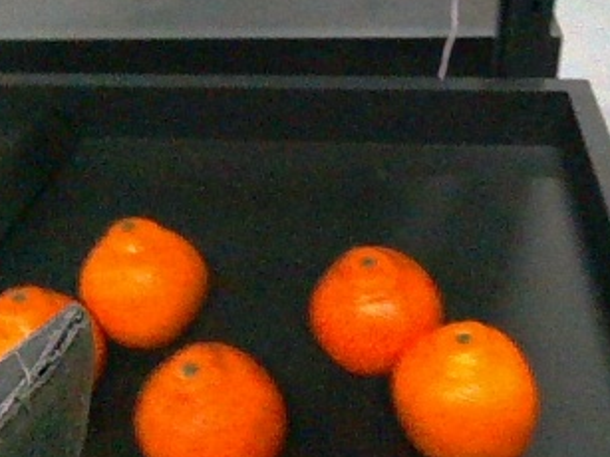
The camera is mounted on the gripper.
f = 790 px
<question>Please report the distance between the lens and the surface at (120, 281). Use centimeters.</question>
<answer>approx. 59.3 cm</answer>
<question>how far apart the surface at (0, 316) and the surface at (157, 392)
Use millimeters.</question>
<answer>approx. 139 mm</answer>
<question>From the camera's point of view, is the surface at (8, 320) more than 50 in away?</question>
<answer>no</answer>
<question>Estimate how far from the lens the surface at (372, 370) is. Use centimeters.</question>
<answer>approx. 55.8 cm</answer>
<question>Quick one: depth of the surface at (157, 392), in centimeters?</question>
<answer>approx. 49.4 cm</answer>
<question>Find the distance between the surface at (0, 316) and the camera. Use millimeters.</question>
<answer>approx. 557 mm</answer>
